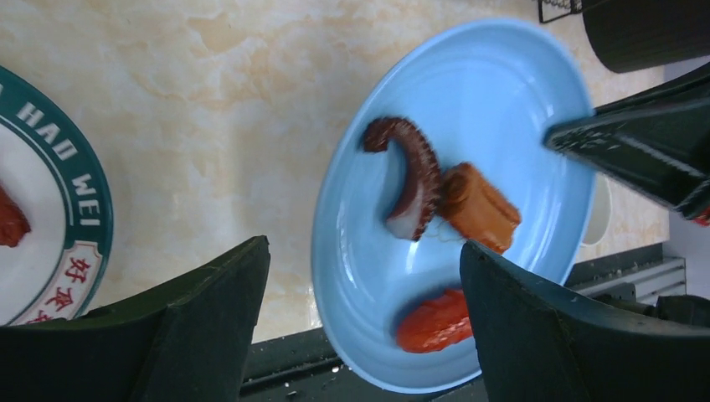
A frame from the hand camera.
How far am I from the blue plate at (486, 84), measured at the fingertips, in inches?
It measures 4.5 in.
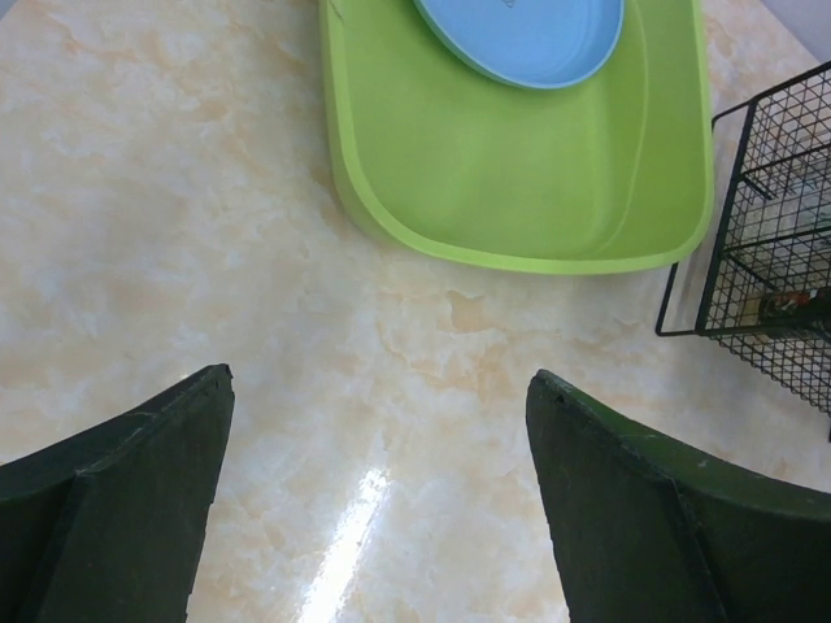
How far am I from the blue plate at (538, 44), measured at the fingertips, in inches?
It measures 15.0 in.
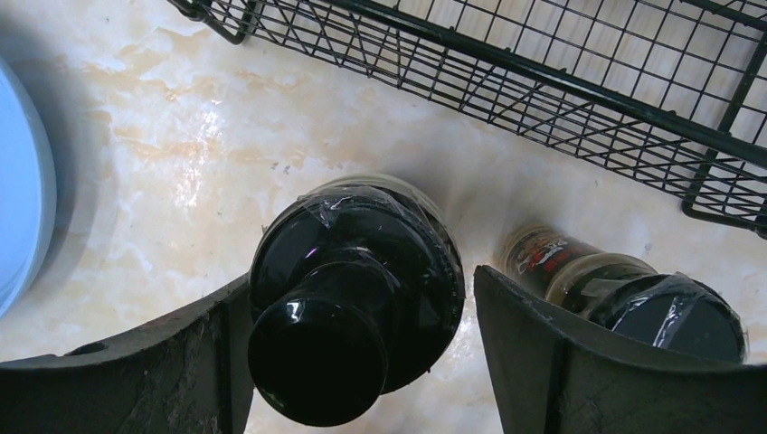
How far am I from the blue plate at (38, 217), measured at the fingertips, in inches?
It measures 6.6 in.
